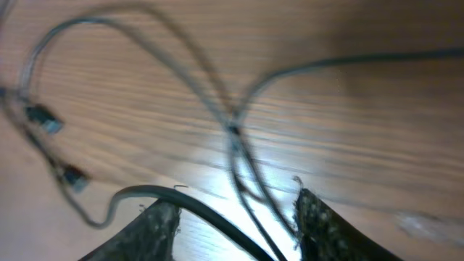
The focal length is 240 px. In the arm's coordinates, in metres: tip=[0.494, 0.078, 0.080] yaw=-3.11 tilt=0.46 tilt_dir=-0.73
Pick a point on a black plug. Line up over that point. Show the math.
Black plug: at (39, 114)
Spot straight below the gripper: (270, 163)
Offset right in the picture: about -0.263 m
Offset up in the picture: about 0.030 m
Picture right, in the arm's axes = (cos(yaw), sin(yaw)) = (cos(-3.11), sin(-3.11)) = (-1.000, -0.032)
Picture up, in the arm's axes = (-sin(yaw), cos(yaw)) = (0.032, -1.000)
Move = offset right * picture right + offset up * picture up = -0.263 * (-1.000, -0.032) + 0.030 * (0.032, -1.000) = (0.264, -0.022) m
Target = tip + move = (0.494, 0.078) + (0.264, -0.022) = (0.758, 0.056) m
Distance to move = sqrt(0.264^2 + (-0.022)^2) = 0.265 m
Lined up to begin with (within 0.02 m)? 0.265 >= 0.02, so no
